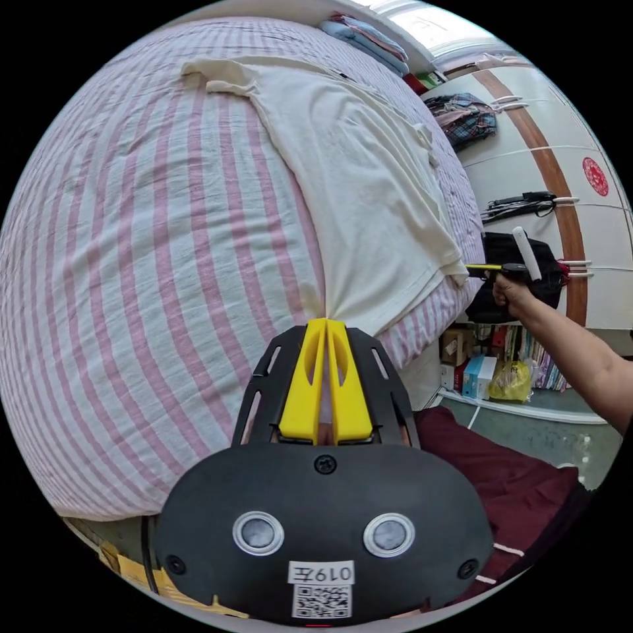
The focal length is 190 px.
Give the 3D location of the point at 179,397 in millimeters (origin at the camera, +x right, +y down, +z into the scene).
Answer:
(-99, 56, 104)

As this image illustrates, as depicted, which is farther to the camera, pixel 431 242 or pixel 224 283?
pixel 431 242

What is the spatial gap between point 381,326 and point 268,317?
0.123m

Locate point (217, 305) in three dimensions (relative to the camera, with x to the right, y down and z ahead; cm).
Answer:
(-7.2, -1.1, 12.2)

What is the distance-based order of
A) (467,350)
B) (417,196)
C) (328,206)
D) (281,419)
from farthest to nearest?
(467,350)
(417,196)
(328,206)
(281,419)

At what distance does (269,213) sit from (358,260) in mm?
98

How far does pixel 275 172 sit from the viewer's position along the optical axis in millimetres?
138

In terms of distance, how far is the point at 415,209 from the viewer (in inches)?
9.13

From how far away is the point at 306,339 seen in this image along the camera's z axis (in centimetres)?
10.3

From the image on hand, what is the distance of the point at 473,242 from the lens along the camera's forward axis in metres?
0.445

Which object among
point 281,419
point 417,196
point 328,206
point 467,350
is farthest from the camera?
point 467,350

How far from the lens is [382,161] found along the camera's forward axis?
0.669 feet

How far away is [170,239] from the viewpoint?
0.101 metres

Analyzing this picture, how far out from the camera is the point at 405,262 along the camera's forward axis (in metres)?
0.222

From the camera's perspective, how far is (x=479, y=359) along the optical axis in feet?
4.114

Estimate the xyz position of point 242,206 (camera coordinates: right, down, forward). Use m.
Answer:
(-0.062, -0.092, 0.127)

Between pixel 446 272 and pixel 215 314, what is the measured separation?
35.9 cm

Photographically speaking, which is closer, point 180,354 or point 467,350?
point 180,354

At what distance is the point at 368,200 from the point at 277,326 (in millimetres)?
180

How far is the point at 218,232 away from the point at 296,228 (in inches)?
2.61

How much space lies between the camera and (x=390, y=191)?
0.209 metres

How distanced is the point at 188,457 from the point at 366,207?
300mm

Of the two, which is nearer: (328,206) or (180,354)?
(180,354)
